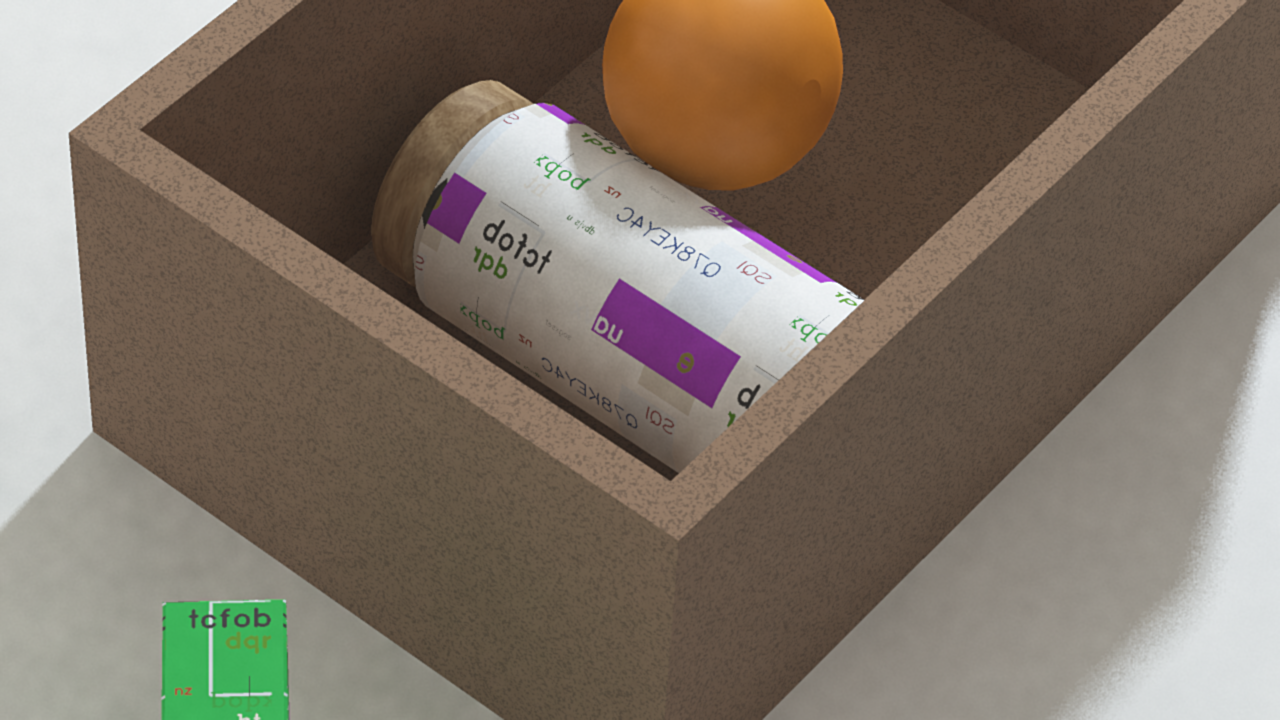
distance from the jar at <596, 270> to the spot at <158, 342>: 12 centimetres
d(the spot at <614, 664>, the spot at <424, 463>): 7 centimetres
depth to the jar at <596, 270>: 119 centimetres
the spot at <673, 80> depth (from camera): 119 centimetres
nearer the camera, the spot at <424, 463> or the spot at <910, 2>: the spot at <424, 463>
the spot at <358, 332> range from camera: 110 centimetres
